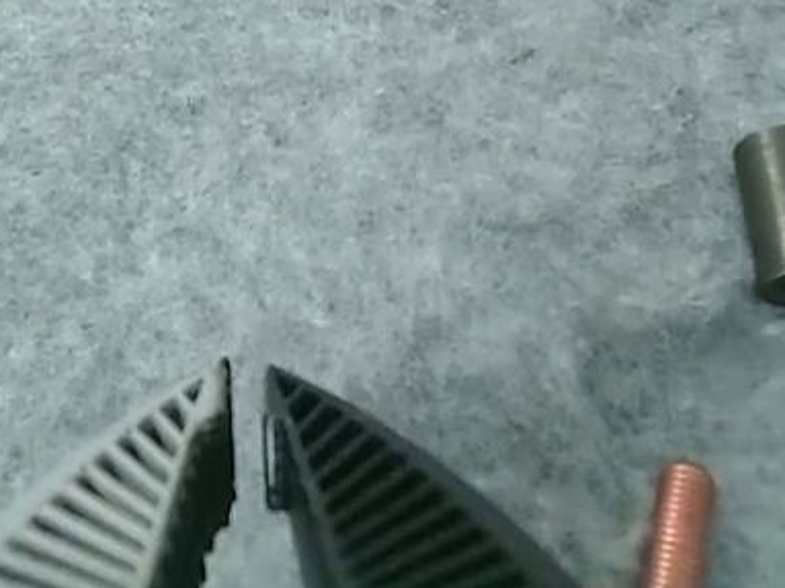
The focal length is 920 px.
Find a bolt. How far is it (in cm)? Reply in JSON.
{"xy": [675, 543], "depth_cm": 15.8}
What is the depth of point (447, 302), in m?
0.193
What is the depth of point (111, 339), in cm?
19.5
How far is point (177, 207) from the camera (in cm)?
20.8
